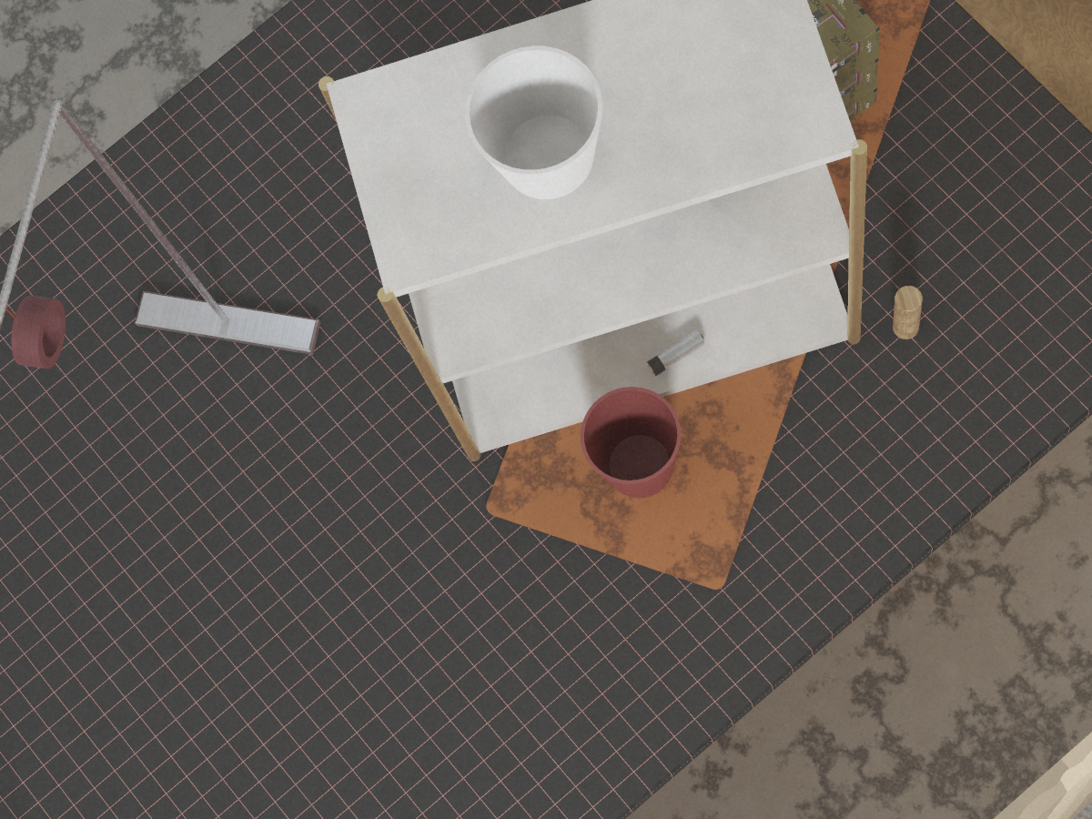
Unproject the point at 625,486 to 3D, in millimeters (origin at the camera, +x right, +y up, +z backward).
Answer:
(64, -61, -1904)

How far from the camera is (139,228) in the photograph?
6.900 ft

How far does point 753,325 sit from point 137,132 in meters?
0.58

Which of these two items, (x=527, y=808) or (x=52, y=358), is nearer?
(x=52, y=358)

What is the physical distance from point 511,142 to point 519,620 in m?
0.49

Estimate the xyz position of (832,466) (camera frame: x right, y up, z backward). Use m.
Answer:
(0.237, -0.047, -1.971)

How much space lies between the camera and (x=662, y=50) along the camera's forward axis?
5.360ft

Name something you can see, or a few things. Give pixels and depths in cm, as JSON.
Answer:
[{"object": "cup", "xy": [536, 119], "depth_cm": 162.6}, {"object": "battery", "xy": [676, 352], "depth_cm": 198.5}]

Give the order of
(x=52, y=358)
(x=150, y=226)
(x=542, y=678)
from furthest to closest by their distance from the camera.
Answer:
(x=542, y=678) → (x=150, y=226) → (x=52, y=358)

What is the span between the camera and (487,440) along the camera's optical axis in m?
2.00

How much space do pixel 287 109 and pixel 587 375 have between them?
37.5cm

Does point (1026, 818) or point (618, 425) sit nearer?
point (1026, 818)

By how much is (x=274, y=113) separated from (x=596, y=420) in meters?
0.44

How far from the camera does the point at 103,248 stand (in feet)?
6.90

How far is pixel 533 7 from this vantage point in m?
2.12

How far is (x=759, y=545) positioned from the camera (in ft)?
6.43

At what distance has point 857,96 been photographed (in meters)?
2.01

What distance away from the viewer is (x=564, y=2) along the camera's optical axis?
2.12m
